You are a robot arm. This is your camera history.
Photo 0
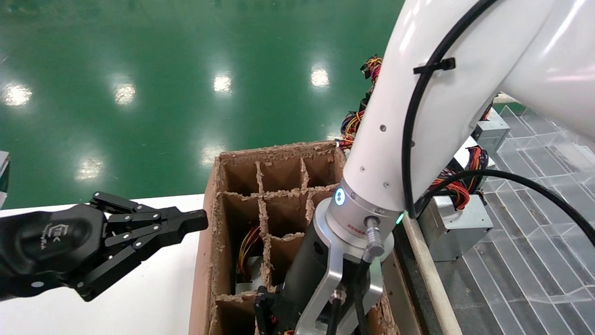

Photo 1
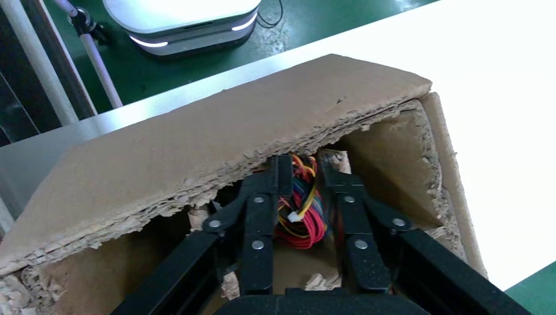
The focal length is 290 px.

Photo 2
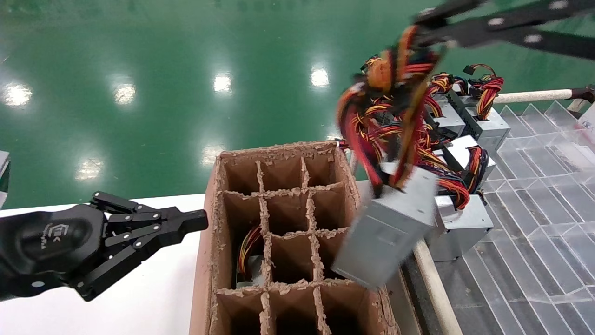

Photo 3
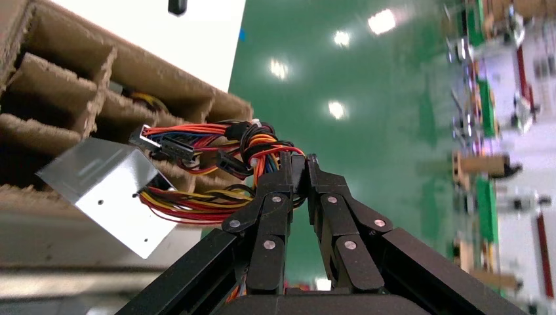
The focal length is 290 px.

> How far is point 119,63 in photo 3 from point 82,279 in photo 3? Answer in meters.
0.343 meters
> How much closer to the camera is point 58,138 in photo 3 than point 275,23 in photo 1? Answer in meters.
0.553 meters
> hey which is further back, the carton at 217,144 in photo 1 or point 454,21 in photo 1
Point 454,21 in photo 1
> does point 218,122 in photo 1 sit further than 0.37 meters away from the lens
No
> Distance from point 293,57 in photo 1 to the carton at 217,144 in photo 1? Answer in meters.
0.259 meters
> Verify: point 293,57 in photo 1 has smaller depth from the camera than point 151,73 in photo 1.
Yes
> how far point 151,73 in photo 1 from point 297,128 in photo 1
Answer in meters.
0.840 meters
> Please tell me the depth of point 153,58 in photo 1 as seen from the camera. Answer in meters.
0.853 meters
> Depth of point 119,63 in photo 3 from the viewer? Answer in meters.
0.480 meters
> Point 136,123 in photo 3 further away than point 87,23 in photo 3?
Yes
